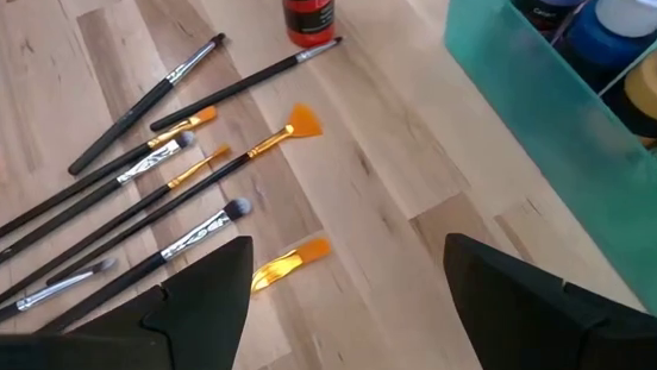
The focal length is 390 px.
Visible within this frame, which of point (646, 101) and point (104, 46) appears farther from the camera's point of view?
point (104, 46)

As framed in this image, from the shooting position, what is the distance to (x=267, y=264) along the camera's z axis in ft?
0.675

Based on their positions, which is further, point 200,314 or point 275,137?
point 275,137

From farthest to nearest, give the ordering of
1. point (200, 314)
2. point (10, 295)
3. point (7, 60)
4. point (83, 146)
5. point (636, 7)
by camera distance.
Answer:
point (7, 60)
point (83, 146)
point (10, 295)
point (636, 7)
point (200, 314)

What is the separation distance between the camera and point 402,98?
0.250 m

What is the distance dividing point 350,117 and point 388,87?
3.4 centimetres

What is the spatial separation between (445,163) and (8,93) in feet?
0.958

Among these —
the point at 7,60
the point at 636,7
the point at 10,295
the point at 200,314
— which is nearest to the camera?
the point at 200,314

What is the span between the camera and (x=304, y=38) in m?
0.257

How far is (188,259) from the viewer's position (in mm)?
211

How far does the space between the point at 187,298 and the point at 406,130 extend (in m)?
0.196

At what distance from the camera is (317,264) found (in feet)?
0.689

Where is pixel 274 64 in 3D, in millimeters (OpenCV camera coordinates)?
(-36, -80, 255)

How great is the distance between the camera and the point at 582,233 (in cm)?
21.6

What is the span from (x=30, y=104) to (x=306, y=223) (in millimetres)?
204

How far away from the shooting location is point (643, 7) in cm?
15.4

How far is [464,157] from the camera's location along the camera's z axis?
0.234 metres

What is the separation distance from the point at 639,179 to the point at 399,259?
114 mm

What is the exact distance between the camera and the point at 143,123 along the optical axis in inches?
9.59

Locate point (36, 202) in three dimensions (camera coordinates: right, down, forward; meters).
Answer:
(-0.175, 0.011, 0.224)

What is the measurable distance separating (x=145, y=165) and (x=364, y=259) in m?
0.141

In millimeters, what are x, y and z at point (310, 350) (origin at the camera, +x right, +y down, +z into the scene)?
(-9, 83, 194)

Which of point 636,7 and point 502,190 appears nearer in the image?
point 636,7
